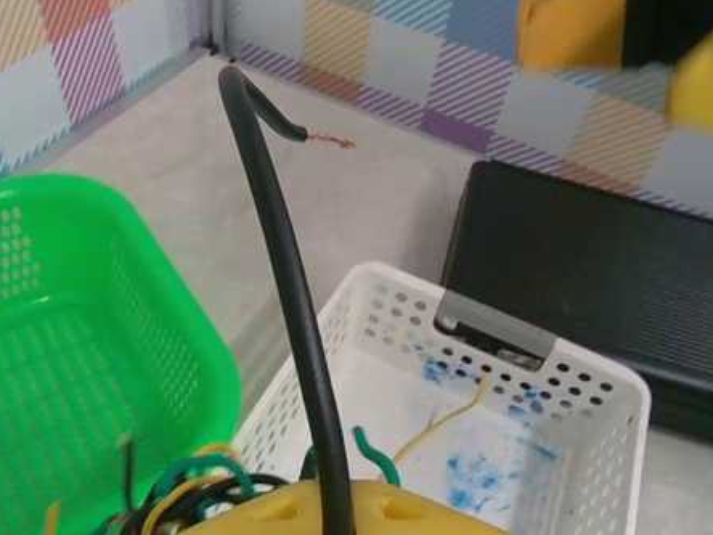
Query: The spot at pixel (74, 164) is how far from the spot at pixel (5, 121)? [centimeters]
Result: 7.1 centimeters
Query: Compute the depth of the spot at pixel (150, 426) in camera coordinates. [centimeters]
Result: 42.0 centimeters
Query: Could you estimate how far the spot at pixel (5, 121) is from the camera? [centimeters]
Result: 57.9 centimeters
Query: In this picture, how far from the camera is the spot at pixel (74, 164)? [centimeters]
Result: 59.9 centimeters
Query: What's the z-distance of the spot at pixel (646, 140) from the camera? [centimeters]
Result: 68.9 centimeters
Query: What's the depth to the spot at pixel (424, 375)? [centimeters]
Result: 48.1 centimeters
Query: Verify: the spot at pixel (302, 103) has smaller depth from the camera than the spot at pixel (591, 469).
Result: no
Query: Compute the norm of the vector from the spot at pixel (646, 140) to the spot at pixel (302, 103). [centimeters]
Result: 37.8 centimeters
